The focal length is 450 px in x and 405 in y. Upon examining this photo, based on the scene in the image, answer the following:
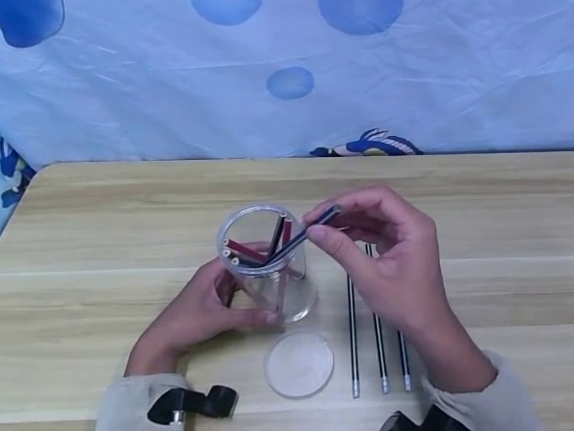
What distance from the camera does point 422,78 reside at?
518 mm

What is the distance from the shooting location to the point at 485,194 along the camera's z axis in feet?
1.89

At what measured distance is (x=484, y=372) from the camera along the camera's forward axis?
1.031ft

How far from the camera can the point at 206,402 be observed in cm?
47.0

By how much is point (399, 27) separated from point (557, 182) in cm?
33.9

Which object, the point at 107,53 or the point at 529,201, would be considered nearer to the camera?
the point at 107,53

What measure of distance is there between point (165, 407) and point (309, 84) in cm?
39.7

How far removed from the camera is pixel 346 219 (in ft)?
1.18

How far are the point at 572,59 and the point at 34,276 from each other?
71.2cm

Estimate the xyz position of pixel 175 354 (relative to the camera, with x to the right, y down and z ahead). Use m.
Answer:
(-0.103, 0.147, 0.484)

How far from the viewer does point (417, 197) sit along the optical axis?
590 millimetres

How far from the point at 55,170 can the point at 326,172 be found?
393mm

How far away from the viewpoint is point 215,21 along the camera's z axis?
1.521ft

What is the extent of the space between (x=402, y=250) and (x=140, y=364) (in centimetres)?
28.8

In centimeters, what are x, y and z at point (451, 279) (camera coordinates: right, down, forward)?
(20.3, 8.8, 53.8)

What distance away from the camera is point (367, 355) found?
50.4cm

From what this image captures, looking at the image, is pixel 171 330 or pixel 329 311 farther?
pixel 329 311

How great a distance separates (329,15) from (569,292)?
0.45 metres

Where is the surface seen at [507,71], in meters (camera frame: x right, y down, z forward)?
(0.267, -0.193, 0.491)

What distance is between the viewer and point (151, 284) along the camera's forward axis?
23.24 inches
